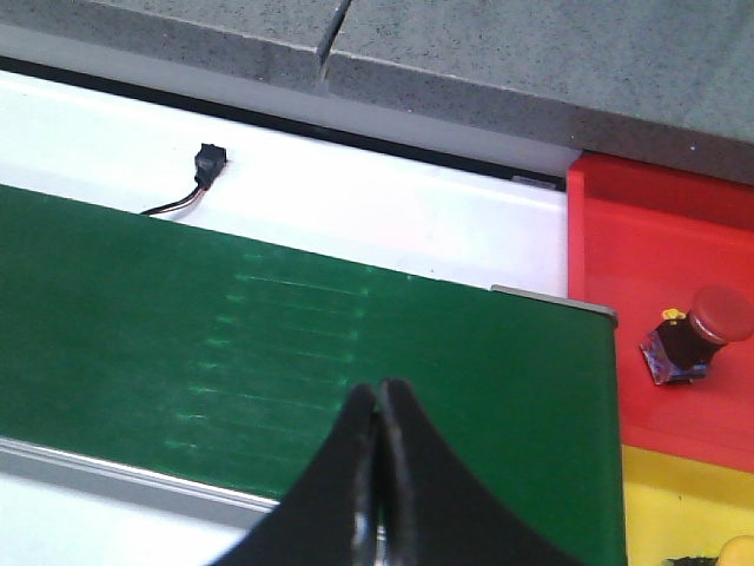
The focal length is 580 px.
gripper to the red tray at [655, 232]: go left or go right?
right
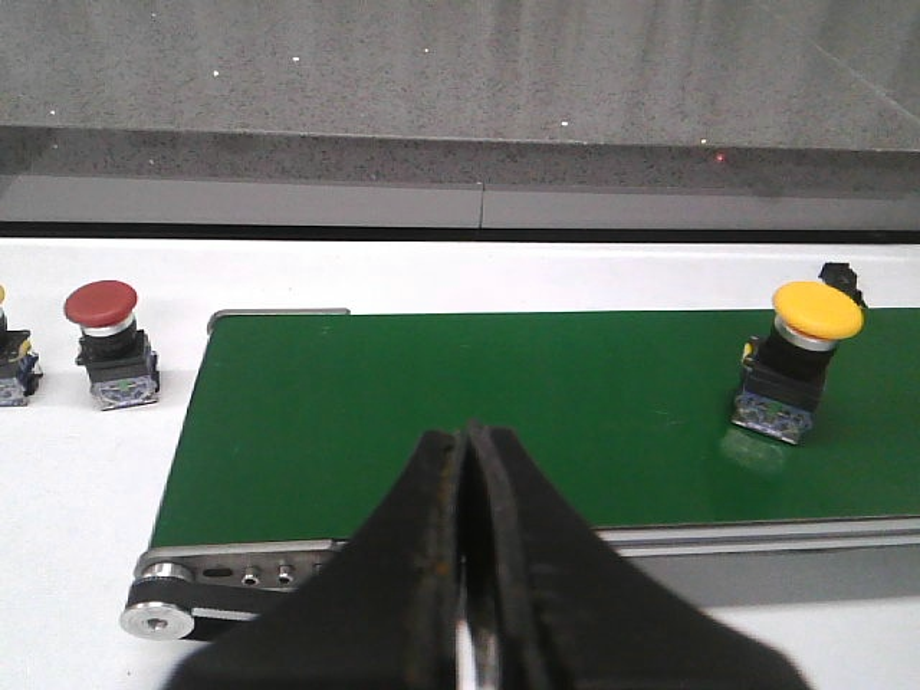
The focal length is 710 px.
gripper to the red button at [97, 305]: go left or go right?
left
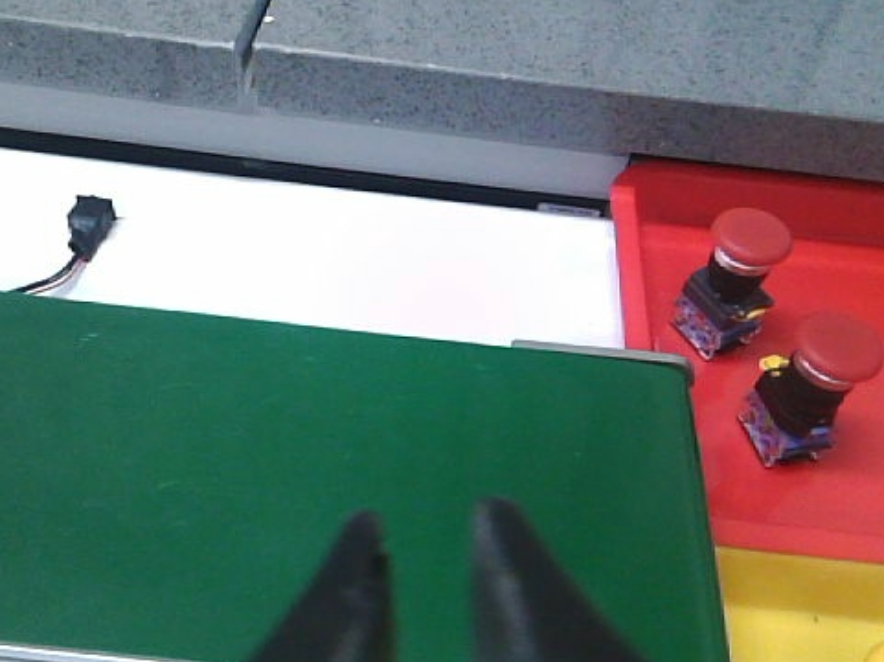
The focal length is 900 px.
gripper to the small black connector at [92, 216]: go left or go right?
left
